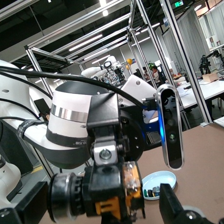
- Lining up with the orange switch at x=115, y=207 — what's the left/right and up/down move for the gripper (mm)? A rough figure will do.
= right: 8, down: 3
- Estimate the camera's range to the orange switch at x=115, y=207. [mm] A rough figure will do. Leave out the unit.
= 139
